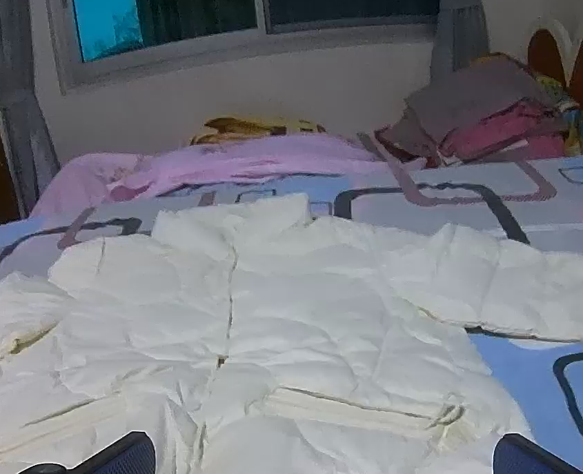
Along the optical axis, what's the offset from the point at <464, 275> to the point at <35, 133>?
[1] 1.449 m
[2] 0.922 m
1
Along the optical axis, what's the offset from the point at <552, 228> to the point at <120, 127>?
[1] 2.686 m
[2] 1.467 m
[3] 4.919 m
2
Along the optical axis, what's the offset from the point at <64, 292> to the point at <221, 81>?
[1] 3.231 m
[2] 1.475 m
2
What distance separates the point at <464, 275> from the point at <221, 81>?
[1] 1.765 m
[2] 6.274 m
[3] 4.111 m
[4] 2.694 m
1
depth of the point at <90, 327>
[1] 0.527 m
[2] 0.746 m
1
